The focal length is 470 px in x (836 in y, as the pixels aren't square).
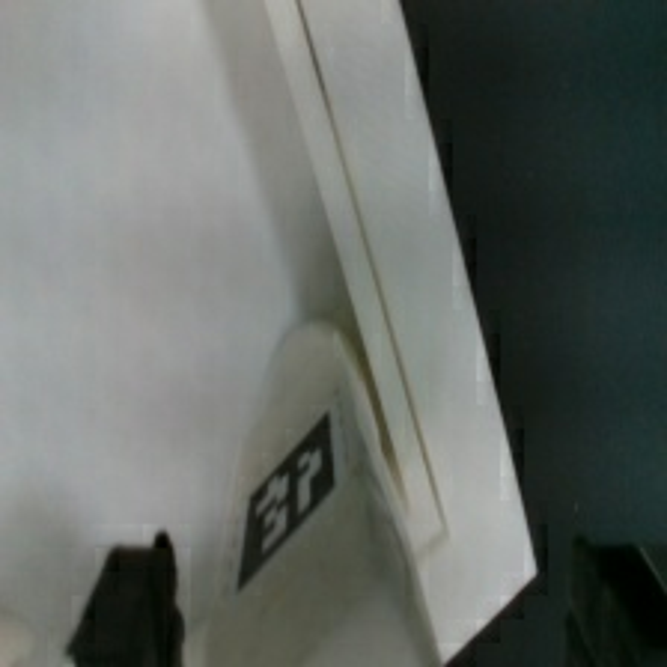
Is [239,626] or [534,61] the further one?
[534,61]

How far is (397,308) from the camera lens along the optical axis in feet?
0.404

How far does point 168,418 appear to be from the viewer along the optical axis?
0.484 ft

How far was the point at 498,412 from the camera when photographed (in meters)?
0.130

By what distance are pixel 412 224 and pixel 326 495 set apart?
53 mm

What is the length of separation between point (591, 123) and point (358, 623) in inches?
5.10

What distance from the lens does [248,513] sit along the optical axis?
100 mm

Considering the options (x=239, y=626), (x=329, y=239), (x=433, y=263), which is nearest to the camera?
(x=239, y=626)

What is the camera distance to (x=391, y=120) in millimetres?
116

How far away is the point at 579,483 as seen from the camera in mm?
167

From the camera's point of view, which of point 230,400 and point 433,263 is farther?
point 230,400

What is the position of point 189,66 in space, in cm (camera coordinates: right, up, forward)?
(-4.2, 4.2, 13.4)

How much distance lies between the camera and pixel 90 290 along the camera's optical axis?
0.460ft

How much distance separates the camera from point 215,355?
146 millimetres

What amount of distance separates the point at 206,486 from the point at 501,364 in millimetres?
100

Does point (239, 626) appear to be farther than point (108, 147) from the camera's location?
No

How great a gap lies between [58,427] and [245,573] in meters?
0.091

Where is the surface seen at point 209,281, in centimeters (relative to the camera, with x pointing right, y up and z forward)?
(-3.9, 0.8, 14.3)

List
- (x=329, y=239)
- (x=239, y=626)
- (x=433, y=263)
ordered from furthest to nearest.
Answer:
1. (x=329, y=239)
2. (x=433, y=263)
3. (x=239, y=626)

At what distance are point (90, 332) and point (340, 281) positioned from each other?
0.249 feet

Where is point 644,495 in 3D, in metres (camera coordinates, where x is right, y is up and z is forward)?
(0.110, -0.034, 0.170)

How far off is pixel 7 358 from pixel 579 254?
0.588 feet

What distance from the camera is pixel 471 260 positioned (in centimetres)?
15.2
